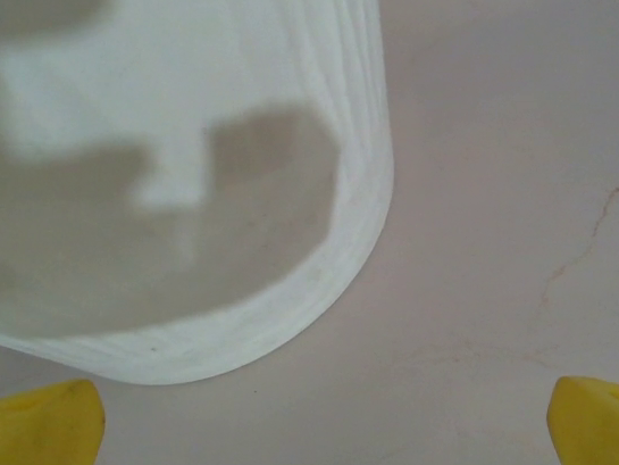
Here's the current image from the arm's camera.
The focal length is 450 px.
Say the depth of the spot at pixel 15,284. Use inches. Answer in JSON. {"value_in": 4.1}
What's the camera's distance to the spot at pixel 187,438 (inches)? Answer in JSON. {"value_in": 7.4}
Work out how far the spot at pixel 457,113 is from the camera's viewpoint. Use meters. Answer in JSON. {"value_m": 0.244}
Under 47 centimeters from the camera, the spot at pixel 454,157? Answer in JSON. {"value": true}
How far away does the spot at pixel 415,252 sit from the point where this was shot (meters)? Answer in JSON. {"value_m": 0.205}
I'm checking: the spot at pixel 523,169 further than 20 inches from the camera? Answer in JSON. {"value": false}
